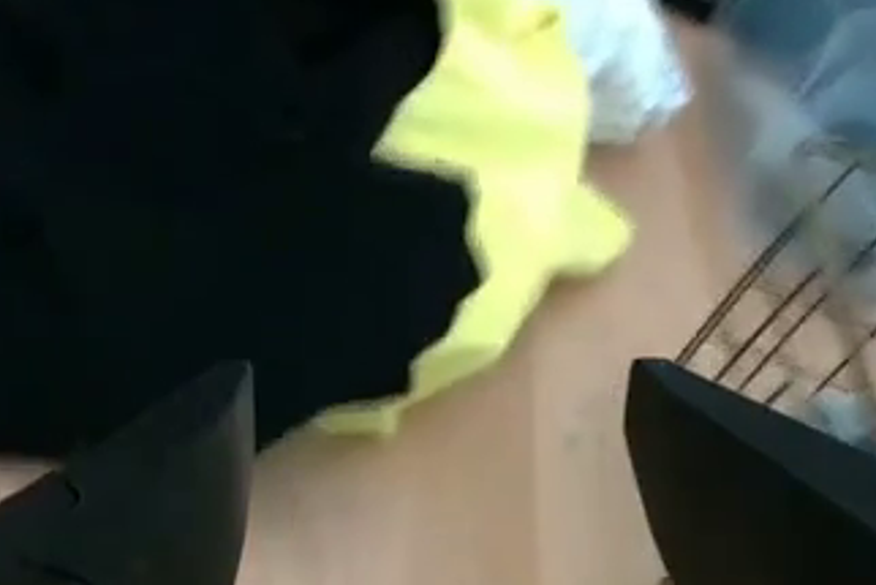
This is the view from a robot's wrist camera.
Question: Judging by the photo, is the yellow cloth at pixel column 491, row 126 more to the left or more to the right than the black cloth at pixel column 150, row 221?
Answer: Right.

Question: In the camera image, is the yellow cloth at pixel column 491, row 126 up or down from the black cloth at pixel column 150, row 221?
Answer: Up.

